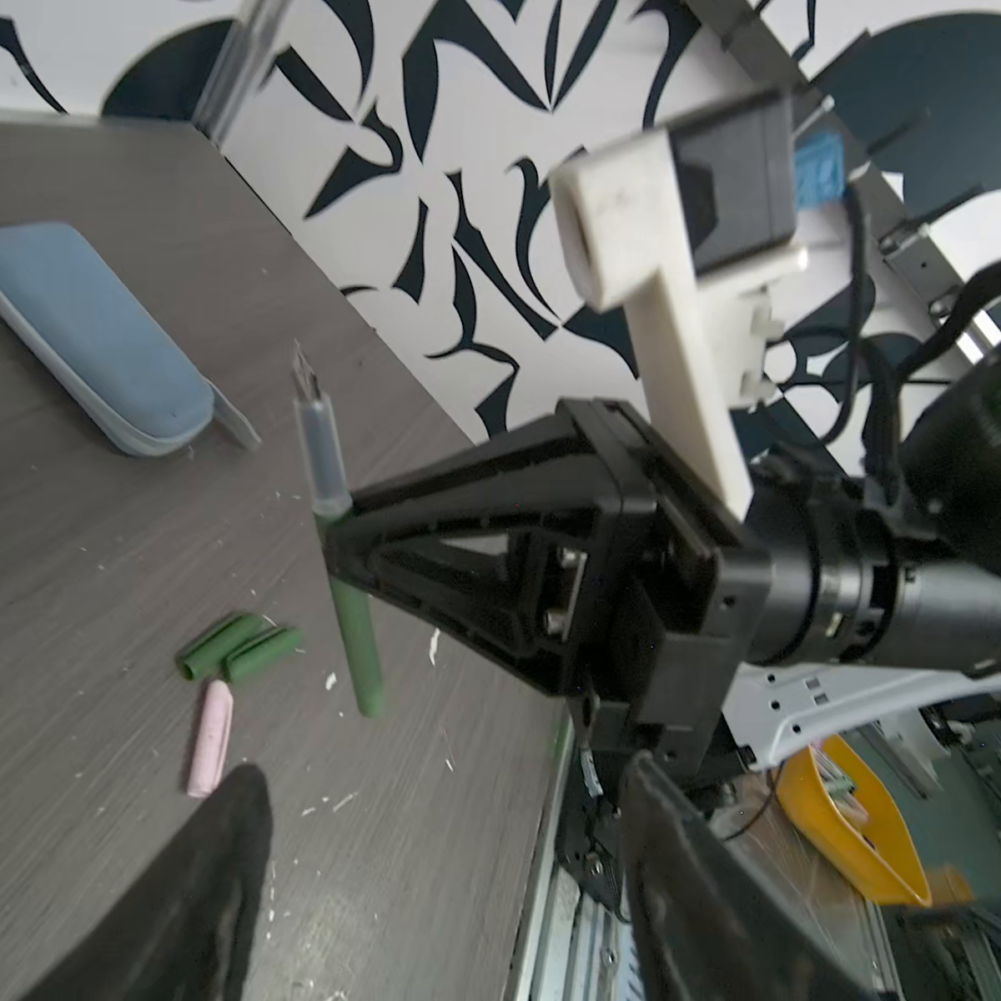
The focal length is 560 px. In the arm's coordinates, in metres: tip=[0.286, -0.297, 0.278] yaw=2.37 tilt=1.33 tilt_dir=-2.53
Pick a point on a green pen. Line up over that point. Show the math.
Green pen: at (336, 498)
Spot straight below the gripper: (53, 985)
Error right in the picture ≈ -0.014 m (measured parallel to the ground, though from here the point appears right of the landing spot)
Error up in the picture ≈ 0.079 m
Picture right, in the arm's axes = (cos(yaw), sin(yaw)) = (cos(2.37), sin(2.37)) = (-0.717, 0.697)
Picture up, in the arm's axes = (-sin(yaw), cos(yaw)) = (-0.697, -0.717)
Move = error right × picture right + error up × picture up = -0.014 × (-0.717, 0.697) + 0.079 × (-0.697, -0.717) = (-0.045, -0.066) m
Target = tip + move = (0.286, -0.297) + (-0.045, -0.066) = (0.241, -0.363) m
Length of the move = √((-0.045)² + (-0.066)²) = 0.080 m
Lined up already (within 0.02 m)? 0.080 ≥ 0.02, so no
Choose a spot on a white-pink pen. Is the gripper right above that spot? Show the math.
White-pink pen: at (208, 759)
Spot straight below the gripper: (53, 985)
Error right in the picture ≈ 0.037 m
Error up in the picture ≈ 0.091 m
Picture right, in the arm's axes = (cos(yaw), sin(yaw)) = (cos(2.37), sin(2.37)) = (-0.717, 0.697)
Picture up, in the arm's axes = (-sin(yaw), cos(yaw)) = (-0.697, -0.717)
Move = error right × picture right + error up × picture up = 0.037 × (-0.717, 0.697) + 0.091 × (-0.697, -0.717) = (-0.090, -0.039) m
Target = tip + move = (0.286, -0.297) + (-0.090, -0.039) = (0.196, -0.336) m
Length of the move = √((-0.090)² + (-0.039)²) = 0.098 m
Lined up (within 0.02 m)? 0.098 ≥ 0.02, so no
